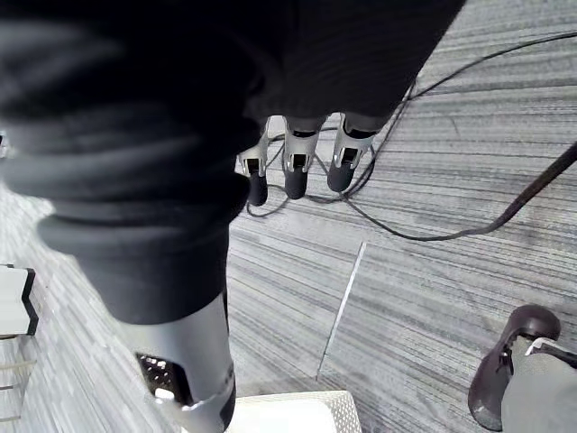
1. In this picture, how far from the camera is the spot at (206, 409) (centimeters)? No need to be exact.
7 centimeters
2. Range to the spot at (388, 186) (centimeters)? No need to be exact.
57 centimeters
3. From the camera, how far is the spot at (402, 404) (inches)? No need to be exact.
19 inches
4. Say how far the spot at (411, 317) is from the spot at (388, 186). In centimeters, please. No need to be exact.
26 centimeters
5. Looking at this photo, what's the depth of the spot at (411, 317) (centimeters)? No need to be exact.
50 centimeters
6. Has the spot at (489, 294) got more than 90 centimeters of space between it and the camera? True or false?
false
